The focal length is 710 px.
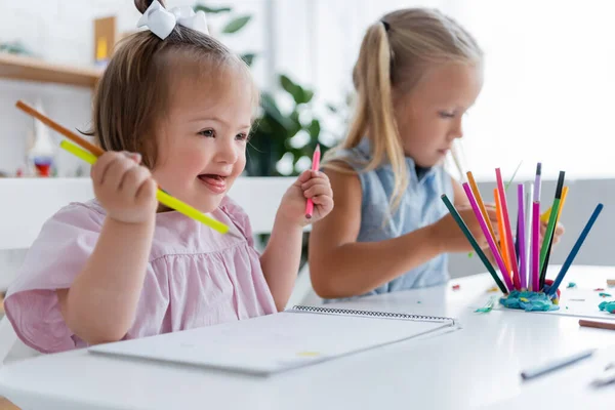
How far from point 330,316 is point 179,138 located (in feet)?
0.81

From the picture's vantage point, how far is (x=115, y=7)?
277cm

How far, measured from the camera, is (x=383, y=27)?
1.27 meters

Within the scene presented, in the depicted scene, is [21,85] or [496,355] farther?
[21,85]

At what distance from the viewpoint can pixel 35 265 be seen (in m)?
0.64

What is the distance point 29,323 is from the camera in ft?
2.18

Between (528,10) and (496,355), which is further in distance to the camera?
(528,10)

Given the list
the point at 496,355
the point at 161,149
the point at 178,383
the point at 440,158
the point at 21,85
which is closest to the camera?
the point at 178,383

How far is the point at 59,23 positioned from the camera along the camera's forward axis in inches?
101

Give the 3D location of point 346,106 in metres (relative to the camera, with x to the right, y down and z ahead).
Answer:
(0.14, -0.36, 2.61)

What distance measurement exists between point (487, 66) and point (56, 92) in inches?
59.4

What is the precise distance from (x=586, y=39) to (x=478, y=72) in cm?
105

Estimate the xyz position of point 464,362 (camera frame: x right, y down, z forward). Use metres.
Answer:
(0.11, 0.11, 0.49)

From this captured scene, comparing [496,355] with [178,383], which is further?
[496,355]

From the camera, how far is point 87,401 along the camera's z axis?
386 millimetres

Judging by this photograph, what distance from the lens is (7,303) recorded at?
0.65m

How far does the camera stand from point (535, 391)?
1.34 feet

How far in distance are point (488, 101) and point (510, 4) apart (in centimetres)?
31

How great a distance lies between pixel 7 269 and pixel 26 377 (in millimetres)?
2027

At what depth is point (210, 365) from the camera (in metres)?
0.45

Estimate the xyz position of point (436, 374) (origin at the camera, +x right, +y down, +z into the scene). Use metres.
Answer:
(0.08, 0.11, 0.45)

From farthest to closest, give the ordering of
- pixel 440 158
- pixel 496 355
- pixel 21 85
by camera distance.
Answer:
pixel 21 85 > pixel 440 158 > pixel 496 355

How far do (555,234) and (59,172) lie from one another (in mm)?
2026
